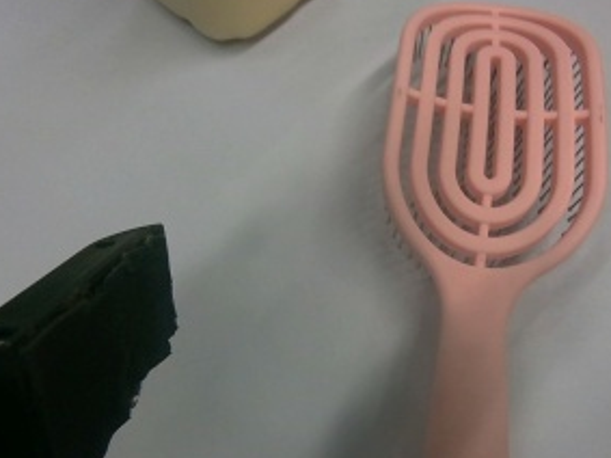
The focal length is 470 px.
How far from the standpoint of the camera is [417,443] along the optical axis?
0.151 meters

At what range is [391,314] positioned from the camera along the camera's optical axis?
0.552 feet

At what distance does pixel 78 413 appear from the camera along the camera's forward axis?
0.221ft

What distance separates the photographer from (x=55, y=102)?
230 millimetres

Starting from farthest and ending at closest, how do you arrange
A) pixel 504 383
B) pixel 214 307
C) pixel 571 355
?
pixel 214 307, pixel 571 355, pixel 504 383

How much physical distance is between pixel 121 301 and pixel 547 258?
12.2 cm

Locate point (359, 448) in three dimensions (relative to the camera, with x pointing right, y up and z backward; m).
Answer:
(0.018, -0.073, -0.154)

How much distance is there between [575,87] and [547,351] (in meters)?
0.094

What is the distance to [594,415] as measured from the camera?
0.475 feet

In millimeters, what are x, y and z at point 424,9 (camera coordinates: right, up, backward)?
(46, 84, -175)

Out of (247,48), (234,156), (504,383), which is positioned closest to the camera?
(504,383)

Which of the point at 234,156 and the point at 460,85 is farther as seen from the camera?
the point at 234,156

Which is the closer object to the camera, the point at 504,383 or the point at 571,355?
the point at 504,383

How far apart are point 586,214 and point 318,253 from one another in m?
0.095

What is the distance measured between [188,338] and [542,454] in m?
0.128

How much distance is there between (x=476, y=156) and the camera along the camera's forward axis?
151 millimetres

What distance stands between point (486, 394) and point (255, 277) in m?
0.093

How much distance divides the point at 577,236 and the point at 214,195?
0.449 feet

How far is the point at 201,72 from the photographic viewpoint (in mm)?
224

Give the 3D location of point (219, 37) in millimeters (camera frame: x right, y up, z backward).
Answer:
(-38, 86, -216)

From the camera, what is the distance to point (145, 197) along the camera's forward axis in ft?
0.666

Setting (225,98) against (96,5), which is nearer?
(225,98)

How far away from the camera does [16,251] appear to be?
0.666ft
